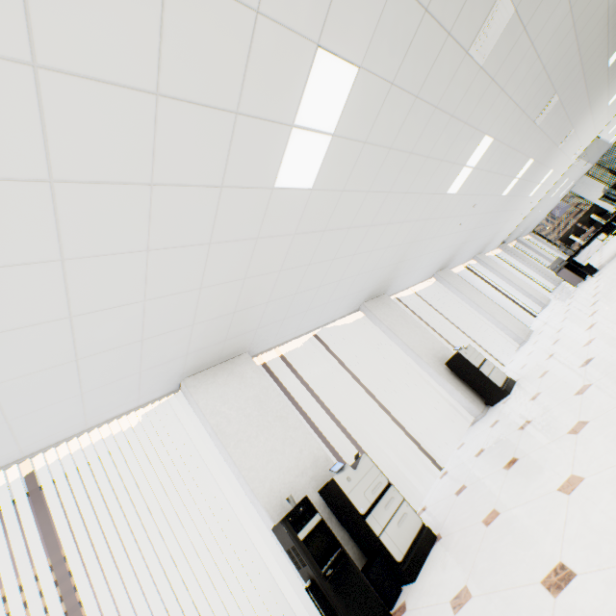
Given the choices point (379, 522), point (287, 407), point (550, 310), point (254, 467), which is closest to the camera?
point (379, 522)

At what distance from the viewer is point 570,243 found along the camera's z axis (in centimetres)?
848

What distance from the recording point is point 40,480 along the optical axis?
327cm

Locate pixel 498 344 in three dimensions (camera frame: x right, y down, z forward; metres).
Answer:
(5.34, 1.01, 8.65)

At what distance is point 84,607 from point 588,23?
116 metres

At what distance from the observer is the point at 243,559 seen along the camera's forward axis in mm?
3506

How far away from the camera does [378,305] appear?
6742mm

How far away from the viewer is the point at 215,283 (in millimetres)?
2963

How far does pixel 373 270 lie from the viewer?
18.6ft

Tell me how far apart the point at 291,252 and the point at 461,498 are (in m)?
3.25

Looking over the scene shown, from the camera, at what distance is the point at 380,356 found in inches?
259

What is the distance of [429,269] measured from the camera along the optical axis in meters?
8.52

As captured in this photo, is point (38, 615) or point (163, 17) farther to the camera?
point (38, 615)

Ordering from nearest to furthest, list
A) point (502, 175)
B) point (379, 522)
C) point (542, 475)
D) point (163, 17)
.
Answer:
point (163, 17), point (542, 475), point (379, 522), point (502, 175)

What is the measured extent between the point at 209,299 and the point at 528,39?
192 inches

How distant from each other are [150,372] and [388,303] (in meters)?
5.14

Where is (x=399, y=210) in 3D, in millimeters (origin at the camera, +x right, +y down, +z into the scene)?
(1376, -1462, 4609)

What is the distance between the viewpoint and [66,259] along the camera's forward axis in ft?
6.21

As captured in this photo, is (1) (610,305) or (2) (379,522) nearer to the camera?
(2) (379,522)

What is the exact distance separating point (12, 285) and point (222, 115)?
1.60 metres

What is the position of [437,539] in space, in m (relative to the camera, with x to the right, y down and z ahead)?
(1.25, 2.24, 2.98)

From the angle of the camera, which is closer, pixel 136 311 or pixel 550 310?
pixel 136 311

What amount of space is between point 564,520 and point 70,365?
11.8 ft
